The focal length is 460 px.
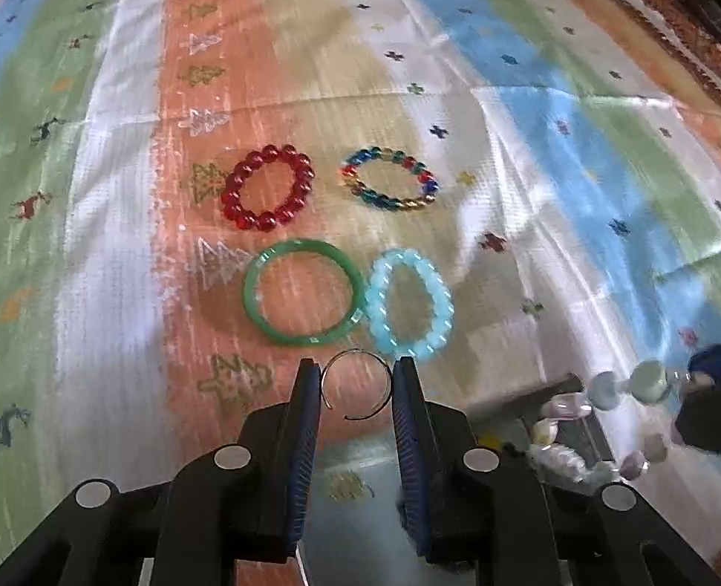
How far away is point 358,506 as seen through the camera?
0.710 feet

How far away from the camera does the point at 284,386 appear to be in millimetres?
246

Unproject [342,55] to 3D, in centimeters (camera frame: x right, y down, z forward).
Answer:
(-1.7, -23.2, 40.5)

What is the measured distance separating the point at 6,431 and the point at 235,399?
0.142 meters

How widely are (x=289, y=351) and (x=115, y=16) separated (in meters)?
0.450

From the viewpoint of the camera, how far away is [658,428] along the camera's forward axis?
0.254 m

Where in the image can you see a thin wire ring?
(357, 383)

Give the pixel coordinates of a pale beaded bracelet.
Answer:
[607,403]

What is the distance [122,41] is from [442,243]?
0.391 meters

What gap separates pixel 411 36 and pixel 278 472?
1.597 feet

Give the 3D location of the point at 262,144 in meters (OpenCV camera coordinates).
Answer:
(-0.076, -0.114, 0.334)

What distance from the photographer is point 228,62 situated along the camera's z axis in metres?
0.381

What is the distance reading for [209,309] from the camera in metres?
0.261

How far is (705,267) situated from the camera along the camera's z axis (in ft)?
1.129

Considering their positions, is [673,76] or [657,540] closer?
[657,540]

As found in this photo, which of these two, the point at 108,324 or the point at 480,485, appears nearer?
the point at 480,485

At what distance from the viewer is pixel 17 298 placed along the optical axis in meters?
0.234

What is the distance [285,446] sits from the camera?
87mm

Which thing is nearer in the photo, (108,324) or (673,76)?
(108,324)
